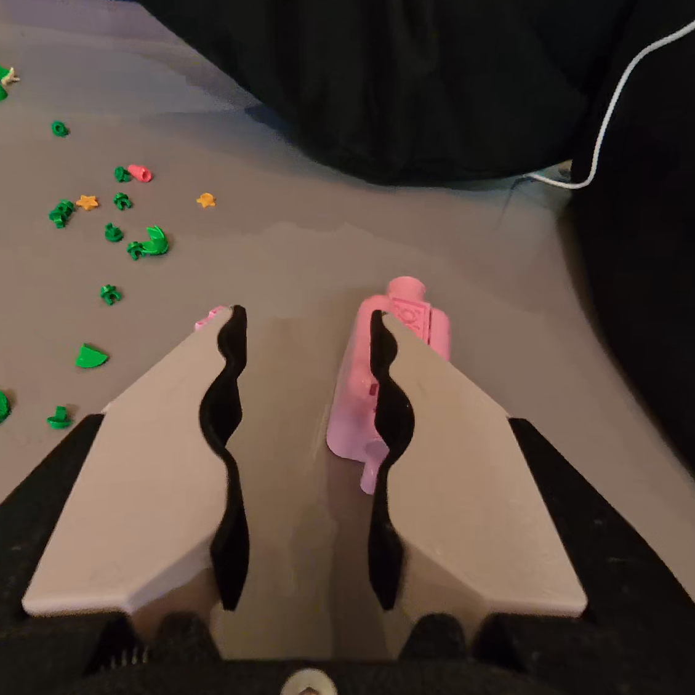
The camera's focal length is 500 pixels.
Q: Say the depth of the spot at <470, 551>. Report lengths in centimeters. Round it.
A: 7 centimetres
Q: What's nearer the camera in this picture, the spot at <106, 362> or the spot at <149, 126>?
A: the spot at <106, 362>
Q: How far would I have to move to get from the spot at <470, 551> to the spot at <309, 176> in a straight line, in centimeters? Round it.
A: 27 centimetres
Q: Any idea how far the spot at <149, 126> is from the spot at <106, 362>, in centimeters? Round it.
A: 18 centimetres
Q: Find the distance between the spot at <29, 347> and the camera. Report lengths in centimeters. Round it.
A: 19 centimetres
